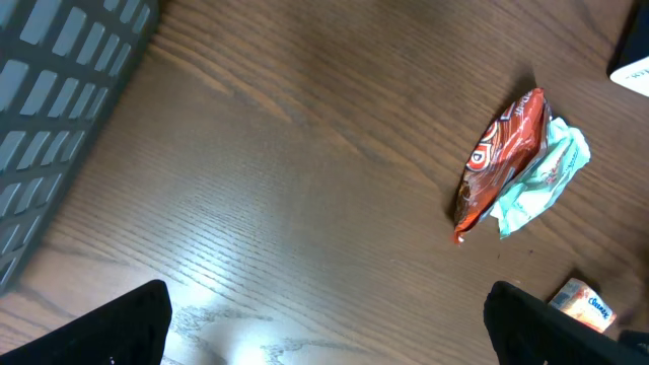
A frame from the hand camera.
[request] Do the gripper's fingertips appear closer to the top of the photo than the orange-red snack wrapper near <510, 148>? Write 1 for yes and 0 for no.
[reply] 0.
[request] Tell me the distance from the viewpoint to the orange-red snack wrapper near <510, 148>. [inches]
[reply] Approximately 12in.
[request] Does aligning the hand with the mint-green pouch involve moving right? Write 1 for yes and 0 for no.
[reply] 1
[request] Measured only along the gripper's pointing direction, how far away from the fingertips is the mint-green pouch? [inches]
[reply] Approximately 8in.
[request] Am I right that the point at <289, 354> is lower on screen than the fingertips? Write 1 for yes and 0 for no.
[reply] 1.
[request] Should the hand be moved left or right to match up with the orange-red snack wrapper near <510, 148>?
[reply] Right.
